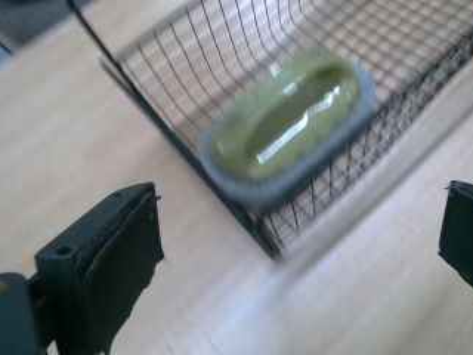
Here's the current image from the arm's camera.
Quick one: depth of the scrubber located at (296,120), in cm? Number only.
20.7
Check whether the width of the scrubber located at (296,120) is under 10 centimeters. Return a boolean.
True
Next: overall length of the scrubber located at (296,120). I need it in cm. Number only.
12.7
